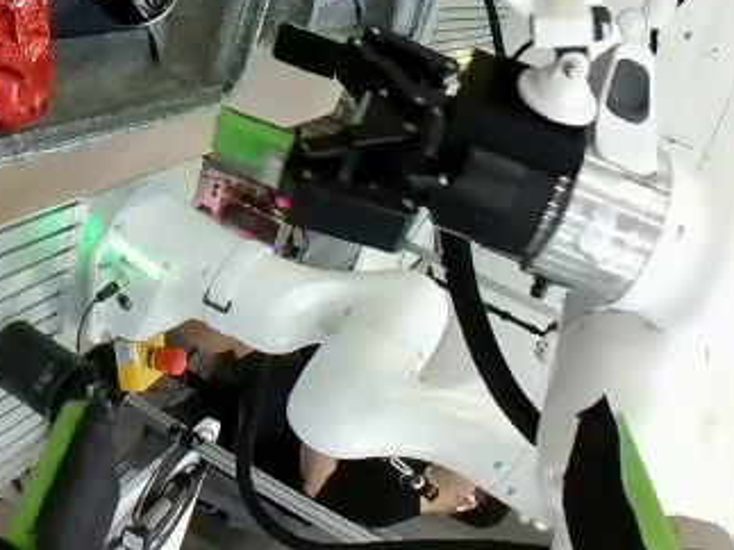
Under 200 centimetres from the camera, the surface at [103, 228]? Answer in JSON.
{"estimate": true}
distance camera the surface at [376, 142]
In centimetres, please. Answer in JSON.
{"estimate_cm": 39.9}
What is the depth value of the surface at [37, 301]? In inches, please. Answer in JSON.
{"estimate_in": 34.4}
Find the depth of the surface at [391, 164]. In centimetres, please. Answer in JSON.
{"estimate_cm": 39.7}
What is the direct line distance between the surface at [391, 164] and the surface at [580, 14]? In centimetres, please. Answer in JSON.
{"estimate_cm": 11.6}
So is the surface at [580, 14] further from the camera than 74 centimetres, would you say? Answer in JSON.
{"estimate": false}
